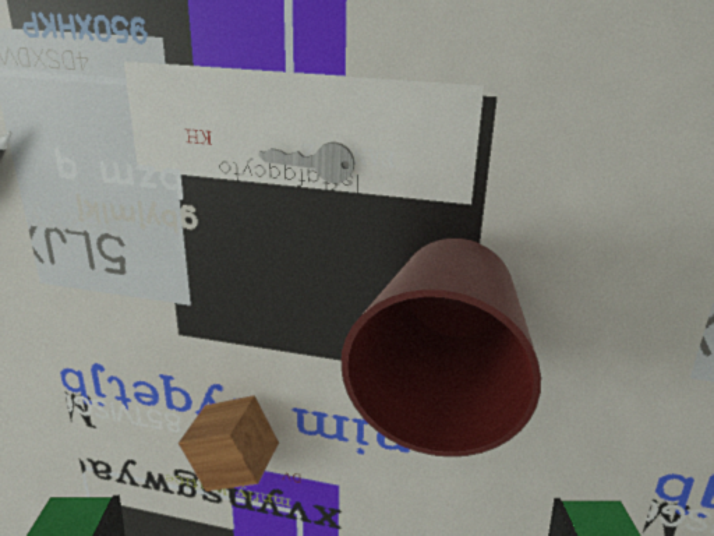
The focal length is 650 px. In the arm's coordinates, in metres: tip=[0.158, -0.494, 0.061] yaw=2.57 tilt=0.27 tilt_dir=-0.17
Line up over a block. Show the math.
Block: at (229, 444)
Spot straight below the gripper: (417, 287)
Error right in the picture: about -0.101 m
Error up in the picture: about -0.127 m
Picture right, in the arm's axes = (cos(yaw), sin(yaw)) = (cos(2.57), sin(2.57)) = (-0.841, 0.541)
Picture up, in the arm's axes = (-sin(yaw), cos(yaw)) = (-0.541, -0.841)
Move = error right * picture right + error up * picture up = -0.101 * (-0.841, 0.541) + (-0.127) * (-0.541, -0.841) = (0.154, 0.052) m
Target = tip + move = (0.158, -0.494) + (0.154, 0.052) = (0.312, -0.442) m
Length of the move = sqrt(0.154^2 + 0.052^2) = 0.163 m
Lined up before the move (within 0.02 m)? 0.163 >= 0.02, so no
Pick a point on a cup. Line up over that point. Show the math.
Cup: at (445, 355)
Spot straight below the gripper: (417, 287)
Error right in the picture: about 0.011 m
Error up in the picture: about -0.060 m
Picture right, in the arm's axes = (cos(yaw), sin(yaw)) = (cos(2.57), sin(2.57)) = (-0.841, 0.541)
Picture up, in the arm's axes = (-sin(yaw), cos(yaw)) = (-0.541, -0.841)
Move = error right * picture right + error up * picture up = 0.011 * (-0.841, 0.541) + (-0.060) * (-0.541, -0.841) = (0.023, 0.056) m
Target = tip + move = (0.158, -0.494) + (0.023, 0.056) = (0.181, -0.438) m
Length of the move = sqrt(0.023^2 + 0.056^2) = 0.061 m
Lined up before the move (within 0.02 m)? 0.061 >= 0.02, so no
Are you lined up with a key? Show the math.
Key: at (320, 161)
Spot straight below the gripper: (417, 287)
Error right in the picture: about -0.058 m
Error up in the picture: about 0.028 m
Picture right, in the arm's axes = (cos(yaw), sin(yaw)) = (cos(2.57), sin(2.57)) = (-0.841, 0.541)
Picture up, in the arm's axes = (-sin(yaw), cos(yaw)) = (-0.541, -0.841)
Move = error right * picture right + error up * picture up = -0.058 * (-0.841, 0.541) + 0.028 * (-0.541, -0.841) = (0.034, -0.055) m
Target = tip + move = (0.158, -0.494) + (0.034, -0.055) = (0.192, -0.549) m
Length of the move = sqrt(0.034^2 + (-0.055)^2) = 0.065 m
Lined up (within 0.02 m)? 0.065 >= 0.02, so no
